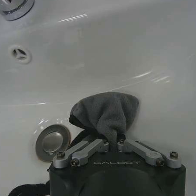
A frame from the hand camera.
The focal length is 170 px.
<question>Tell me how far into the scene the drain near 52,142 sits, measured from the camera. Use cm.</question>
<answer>26.9 centimetres.</answer>
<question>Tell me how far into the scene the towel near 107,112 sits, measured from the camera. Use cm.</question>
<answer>18.5 centimetres.</answer>
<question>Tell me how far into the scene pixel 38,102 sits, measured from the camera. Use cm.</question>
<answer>28.8 centimetres.</answer>
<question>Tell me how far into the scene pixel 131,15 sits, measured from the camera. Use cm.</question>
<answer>18.0 centimetres.</answer>
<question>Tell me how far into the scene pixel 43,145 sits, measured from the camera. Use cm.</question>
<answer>27.2 centimetres.</answer>
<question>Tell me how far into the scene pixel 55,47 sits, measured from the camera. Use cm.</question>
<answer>22.1 centimetres.</answer>
